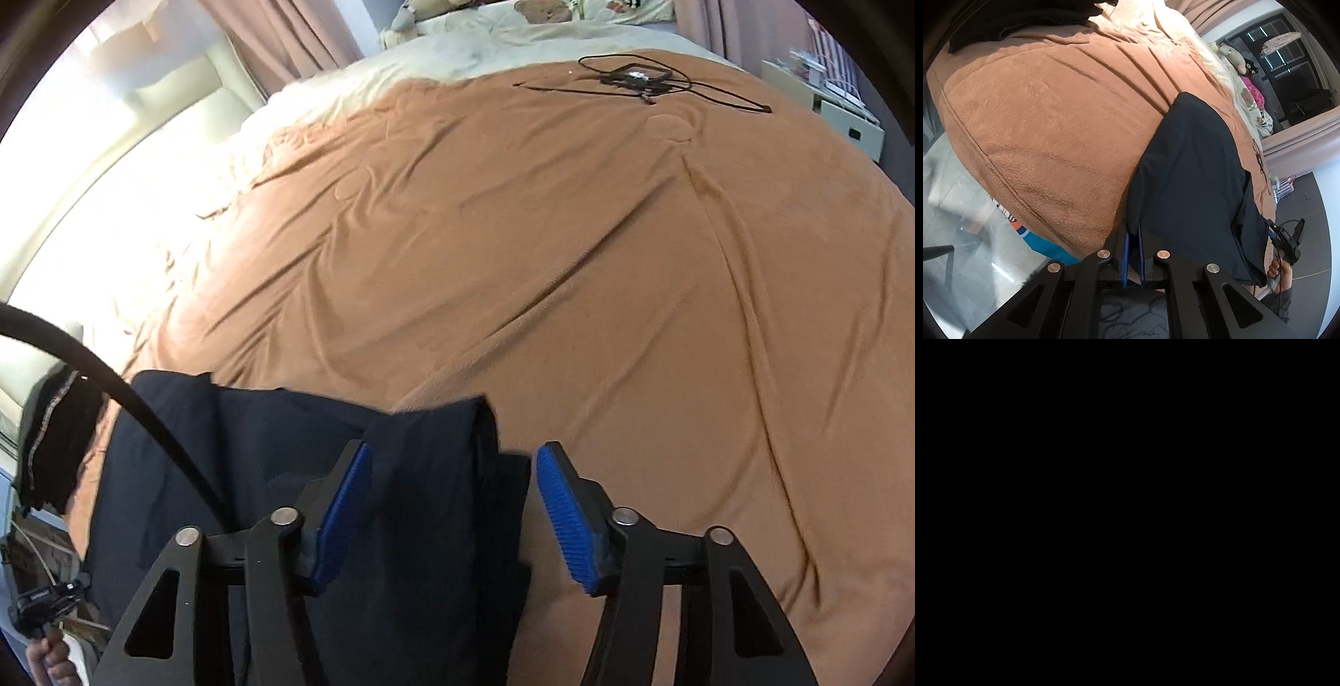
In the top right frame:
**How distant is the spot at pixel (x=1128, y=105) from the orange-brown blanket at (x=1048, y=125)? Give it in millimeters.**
Close to 101 millimeters.

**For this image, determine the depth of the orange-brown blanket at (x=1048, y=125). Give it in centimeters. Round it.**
I'd estimate 11 centimeters.

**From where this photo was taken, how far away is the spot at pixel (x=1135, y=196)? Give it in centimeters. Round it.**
Its depth is about 13 centimeters.

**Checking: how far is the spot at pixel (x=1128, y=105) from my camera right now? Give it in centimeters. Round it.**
I'd say 17 centimeters.

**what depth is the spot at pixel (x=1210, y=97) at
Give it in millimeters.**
It's 440 millimeters away.

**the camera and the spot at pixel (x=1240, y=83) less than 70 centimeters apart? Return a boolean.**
false

